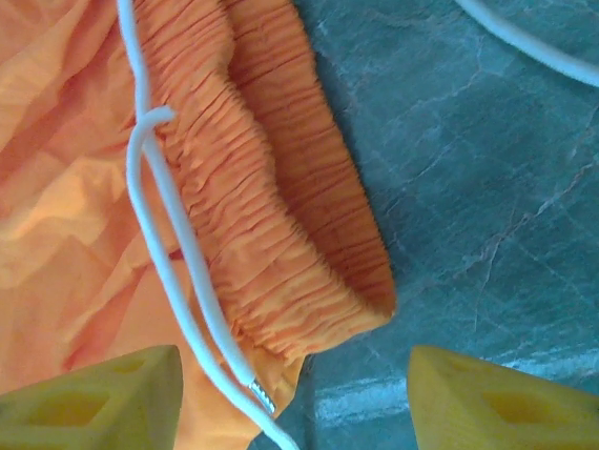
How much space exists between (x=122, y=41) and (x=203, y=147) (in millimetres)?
60

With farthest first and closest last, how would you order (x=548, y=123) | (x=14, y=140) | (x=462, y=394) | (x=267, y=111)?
(x=14, y=140)
(x=267, y=111)
(x=548, y=123)
(x=462, y=394)

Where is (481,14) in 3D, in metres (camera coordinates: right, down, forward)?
(0.053, -0.061, 0.116)

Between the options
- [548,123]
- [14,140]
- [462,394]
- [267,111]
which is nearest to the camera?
[462,394]

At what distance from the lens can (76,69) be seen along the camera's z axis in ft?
0.503

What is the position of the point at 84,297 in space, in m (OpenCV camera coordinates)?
(-0.095, 0.032, 0.180)

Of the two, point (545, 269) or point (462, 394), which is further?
point (545, 269)

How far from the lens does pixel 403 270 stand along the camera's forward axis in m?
0.142

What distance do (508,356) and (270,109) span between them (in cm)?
11.3

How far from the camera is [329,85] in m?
0.139

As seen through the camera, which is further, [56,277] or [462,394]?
[56,277]

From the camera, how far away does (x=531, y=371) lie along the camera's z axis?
0.132 m

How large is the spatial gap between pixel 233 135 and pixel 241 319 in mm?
57

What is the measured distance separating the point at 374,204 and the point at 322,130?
0.031 m

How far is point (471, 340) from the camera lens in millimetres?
138

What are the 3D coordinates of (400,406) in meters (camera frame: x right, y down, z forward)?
(0.037, 0.067, 0.153)

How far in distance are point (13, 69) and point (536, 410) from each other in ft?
0.624

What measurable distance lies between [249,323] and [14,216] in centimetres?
11.4

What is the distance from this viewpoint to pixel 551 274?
0.407 feet

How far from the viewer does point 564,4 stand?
4.29 inches

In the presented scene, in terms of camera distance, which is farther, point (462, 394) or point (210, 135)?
point (210, 135)

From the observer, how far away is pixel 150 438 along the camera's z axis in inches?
2.98

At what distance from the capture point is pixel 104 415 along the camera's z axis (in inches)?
2.46
